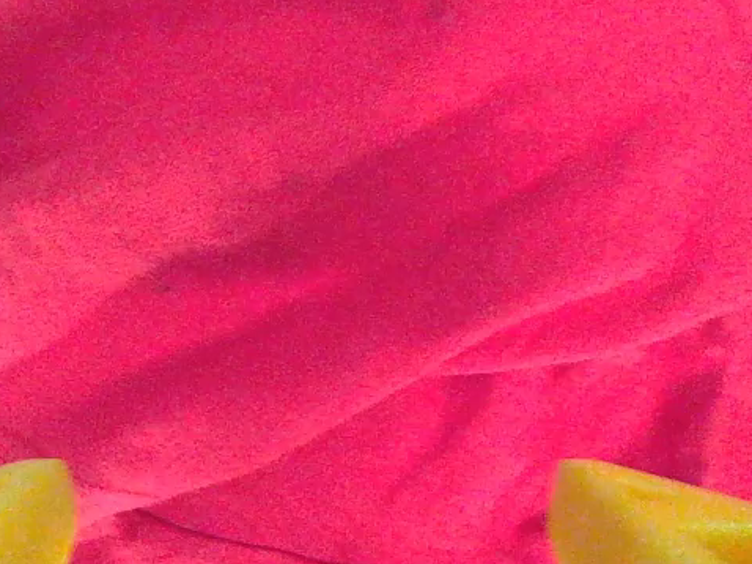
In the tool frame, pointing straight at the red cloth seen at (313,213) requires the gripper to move up.
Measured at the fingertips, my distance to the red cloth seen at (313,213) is 6.1 cm.
